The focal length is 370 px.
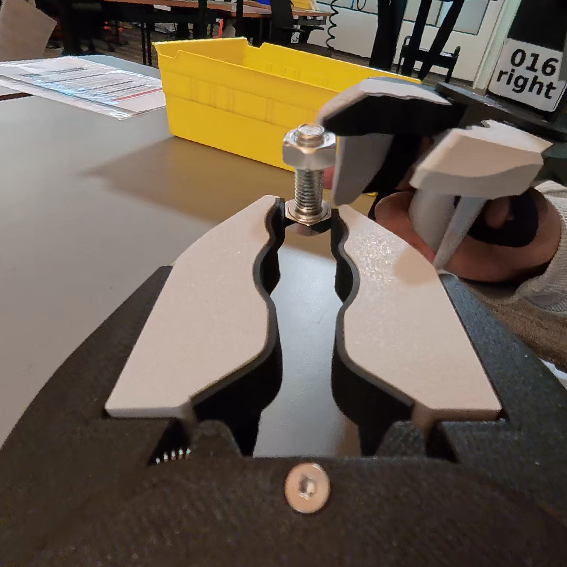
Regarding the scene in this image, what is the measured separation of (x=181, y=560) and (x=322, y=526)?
0.056ft

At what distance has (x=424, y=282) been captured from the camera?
0.088 meters

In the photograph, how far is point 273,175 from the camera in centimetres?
41.2

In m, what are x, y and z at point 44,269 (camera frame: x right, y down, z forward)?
(-0.154, -0.013, 0.261)

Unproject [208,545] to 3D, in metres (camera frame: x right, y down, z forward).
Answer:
(-0.008, 0.030, 0.051)

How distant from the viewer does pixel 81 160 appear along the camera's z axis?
0.384 meters

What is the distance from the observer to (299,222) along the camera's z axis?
0.419 ft

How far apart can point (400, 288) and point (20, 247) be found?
28.0cm

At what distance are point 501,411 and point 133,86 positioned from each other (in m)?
0.705

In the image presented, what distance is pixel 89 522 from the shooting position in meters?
0.054

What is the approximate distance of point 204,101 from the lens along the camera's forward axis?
1.329 feet

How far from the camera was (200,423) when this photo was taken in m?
0.068

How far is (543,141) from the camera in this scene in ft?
0.468

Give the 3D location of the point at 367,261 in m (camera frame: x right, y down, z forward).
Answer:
(0.023, -0.007, 0.095)

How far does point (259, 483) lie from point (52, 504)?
29 mm

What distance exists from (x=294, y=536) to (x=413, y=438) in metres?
0.022

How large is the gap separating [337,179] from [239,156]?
0.307 m

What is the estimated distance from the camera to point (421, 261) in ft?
0.308
